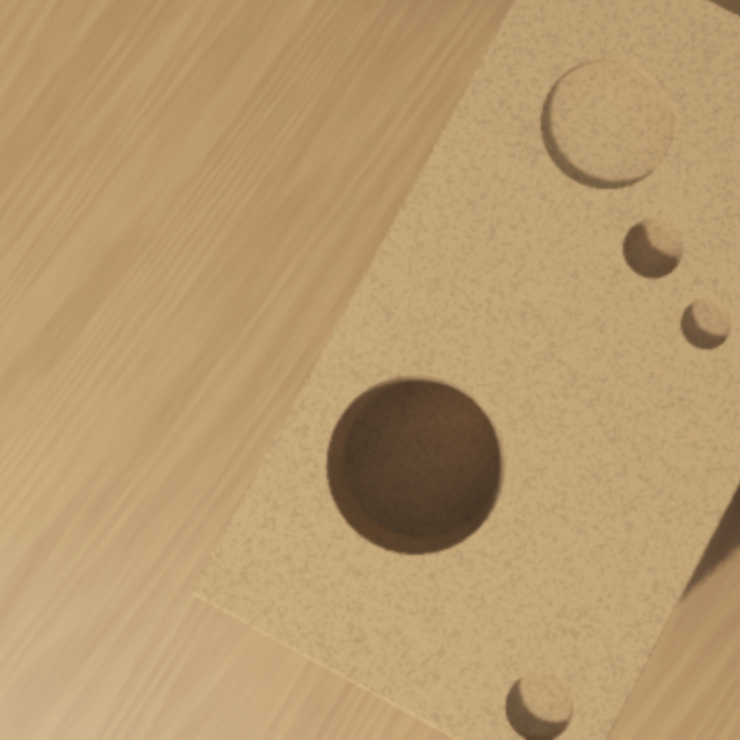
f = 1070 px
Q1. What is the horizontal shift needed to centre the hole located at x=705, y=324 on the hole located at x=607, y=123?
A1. 5.3 cm

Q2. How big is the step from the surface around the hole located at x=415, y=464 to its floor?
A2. 3.8 cm

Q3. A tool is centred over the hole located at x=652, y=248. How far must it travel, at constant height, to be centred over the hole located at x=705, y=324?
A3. 2.2 cm

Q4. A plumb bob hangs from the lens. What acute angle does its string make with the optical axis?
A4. 6°

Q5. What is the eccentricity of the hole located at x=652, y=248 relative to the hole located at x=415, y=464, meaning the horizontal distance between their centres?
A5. 7.5 cm

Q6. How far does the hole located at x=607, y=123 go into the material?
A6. 0.3 cm

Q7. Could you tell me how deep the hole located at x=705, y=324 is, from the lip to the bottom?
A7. 0.5 cm

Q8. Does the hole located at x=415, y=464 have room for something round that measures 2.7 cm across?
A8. yes

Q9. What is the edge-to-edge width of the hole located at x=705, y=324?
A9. 1.2 cm

